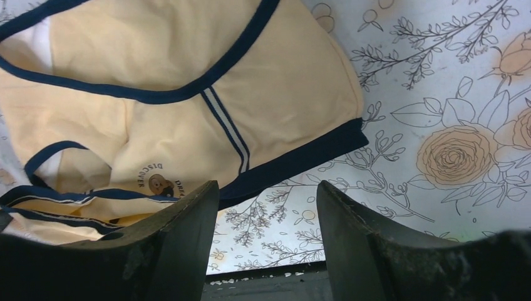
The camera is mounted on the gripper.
<question>What's the depth to the navy hem near 151,97? Use a full sentence.</question>
<answer>The navy hem near 151,97 lies at roughly 0.171 m from the camera.</answer>
<question>In this picture, the navy hem near 151,97 is left of the gripper or right? Use a full sentence.</question>
<answer>Aligning the TCP with the navy hem near 151,97 requires a shift to the left.</answer>
